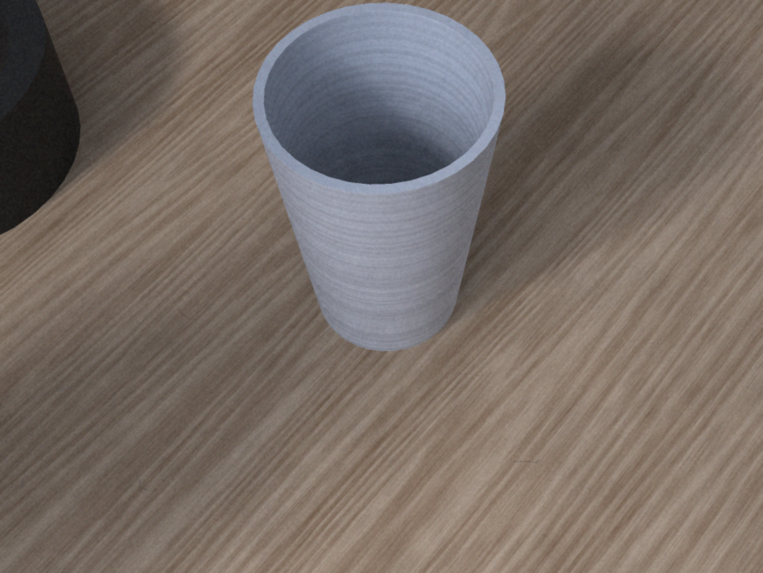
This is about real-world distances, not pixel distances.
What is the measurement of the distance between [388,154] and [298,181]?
0.251 ft

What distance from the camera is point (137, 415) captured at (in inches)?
14.49

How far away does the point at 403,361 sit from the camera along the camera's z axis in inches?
14.79

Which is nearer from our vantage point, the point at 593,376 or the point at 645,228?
the point at 593,376

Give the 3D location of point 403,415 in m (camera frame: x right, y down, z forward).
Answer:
(0.007, 0.041, 0.365)

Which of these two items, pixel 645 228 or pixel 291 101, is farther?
pixel 645 228

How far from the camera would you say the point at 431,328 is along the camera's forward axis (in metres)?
0.373

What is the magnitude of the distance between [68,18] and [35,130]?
9.2cm

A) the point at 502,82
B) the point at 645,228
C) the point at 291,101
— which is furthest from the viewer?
the point at 645,228

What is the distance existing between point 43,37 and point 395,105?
132 millimetres

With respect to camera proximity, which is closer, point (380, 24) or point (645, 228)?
point (380, 24)

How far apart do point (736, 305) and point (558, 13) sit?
147mm

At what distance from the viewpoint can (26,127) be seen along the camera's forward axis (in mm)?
387

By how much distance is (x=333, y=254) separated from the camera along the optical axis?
325 millimetres

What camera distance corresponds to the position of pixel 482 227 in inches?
15.90

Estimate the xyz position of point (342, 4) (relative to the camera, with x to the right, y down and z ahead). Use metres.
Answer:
(-0.016, -0.115, 0.466)

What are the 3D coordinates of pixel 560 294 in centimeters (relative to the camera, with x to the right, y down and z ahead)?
(6.1, 0.3, 38.8)

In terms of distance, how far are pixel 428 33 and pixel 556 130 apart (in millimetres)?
115

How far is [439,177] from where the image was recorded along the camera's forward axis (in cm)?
29.1

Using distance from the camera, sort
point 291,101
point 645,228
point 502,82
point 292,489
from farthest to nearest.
point 645,228 → point 292,489 → point 291,101 → point 502,82

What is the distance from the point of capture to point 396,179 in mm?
377

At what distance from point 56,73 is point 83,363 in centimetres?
10.5

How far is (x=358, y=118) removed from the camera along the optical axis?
0.354 m
